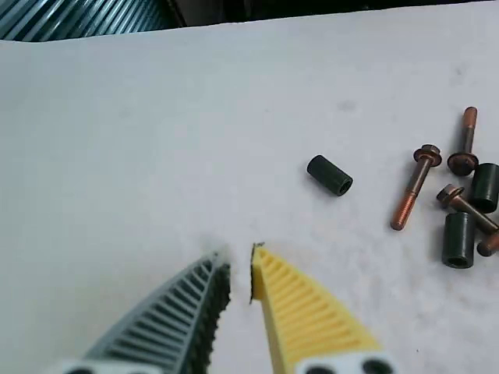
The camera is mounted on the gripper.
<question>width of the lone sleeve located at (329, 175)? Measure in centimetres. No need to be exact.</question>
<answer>Something like 2 centimetres.</answer>
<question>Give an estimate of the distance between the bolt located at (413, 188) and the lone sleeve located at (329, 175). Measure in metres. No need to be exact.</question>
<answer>It's about 0.06 metres.</answer>
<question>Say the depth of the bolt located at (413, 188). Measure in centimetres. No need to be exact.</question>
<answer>Somewhere near 27 centimetres.</answer>
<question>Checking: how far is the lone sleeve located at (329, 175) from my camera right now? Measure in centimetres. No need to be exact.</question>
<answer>The camera is 28 centimetres from the lone sleeve located at (329, 175).</answer>
